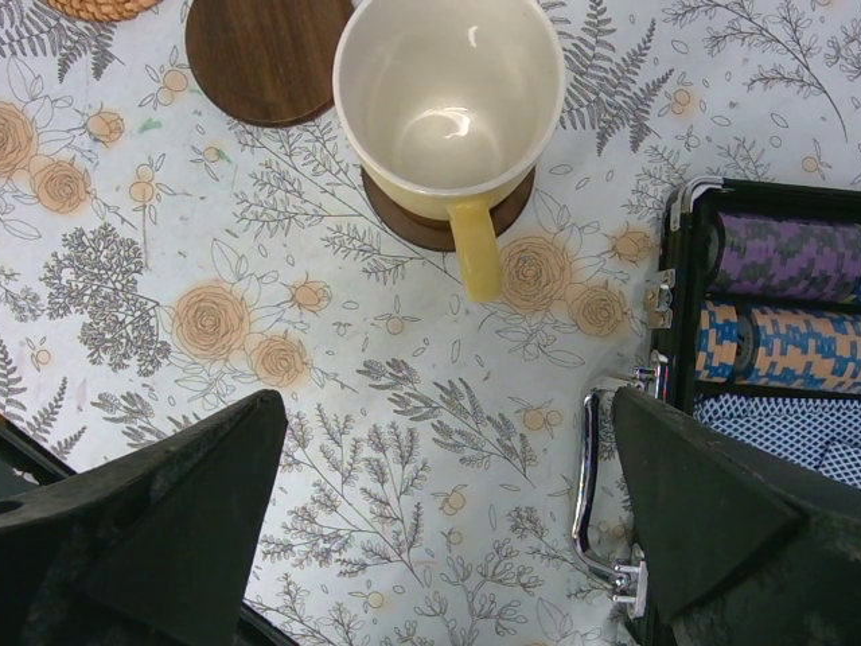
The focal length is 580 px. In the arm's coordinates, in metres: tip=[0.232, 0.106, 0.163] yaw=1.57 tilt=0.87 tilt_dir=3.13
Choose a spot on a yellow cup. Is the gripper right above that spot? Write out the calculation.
Yellow cup: pixel (447, 101)
Where the gripper would land: (448, 362)
Error right in the picture ≈ 0.001 m
Error up in the picture ≈ 0.133 m
Picture right, in the arm's axes = (cos(yaw), sin(yaw)) = (cos(1.57), sin(1.57)) = (0.001, 1.000)
Picture up, in the arm's axes = (-sin(yaw), cos(yaw)) = (-1.000, 0.001)
Move = error right × picture right + error up × picture up = 0.001 × (0.001, 1.000) + 0.133 × (-1.000, 0.001) = (-0.133, 0.001) m
Goal = tip + move = (0.232, 0.106) + (-0.133, 0.001) = (0.099, 0.107) m
Length of the move = √((-0.133)² + 0.001²) = 0.133 m
Lined up (within 0.02 m)? 0.133 ≥ 0.02, so no
